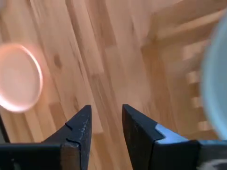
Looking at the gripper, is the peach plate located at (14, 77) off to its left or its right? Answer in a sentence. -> In this image, the peach plate located at (14, 77) sits on the gripper's left.
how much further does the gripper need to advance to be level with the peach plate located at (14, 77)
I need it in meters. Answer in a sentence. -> Depth-wise, along the approach, the peach plate located at (14, 77) lies in front of the fingers by 0.316 m.
